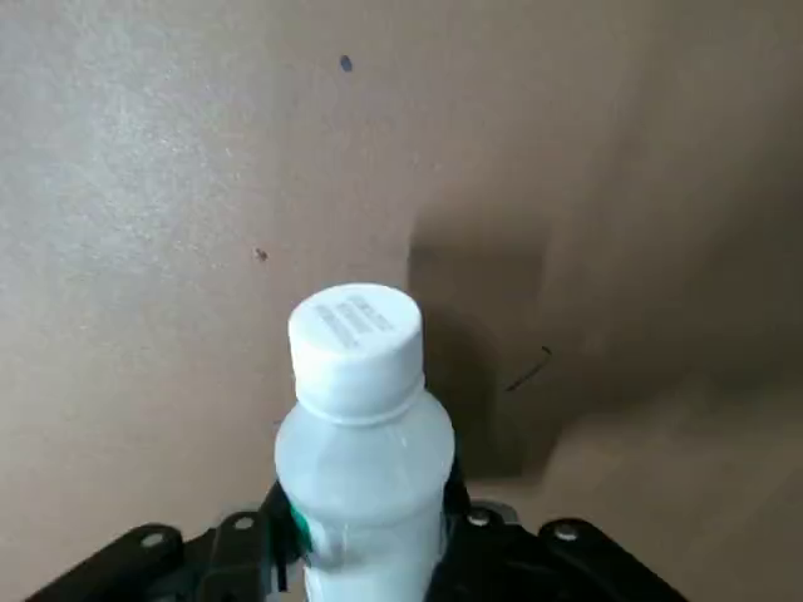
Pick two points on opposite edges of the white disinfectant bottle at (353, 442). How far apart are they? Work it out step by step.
Physical size ~ 4.1 cm
Opposite edges: (276, 442), (453, 442)
Size in pixels = 453 - 276 = 177 px
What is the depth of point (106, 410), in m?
0.18
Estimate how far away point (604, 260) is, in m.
0.12
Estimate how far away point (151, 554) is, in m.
0.10
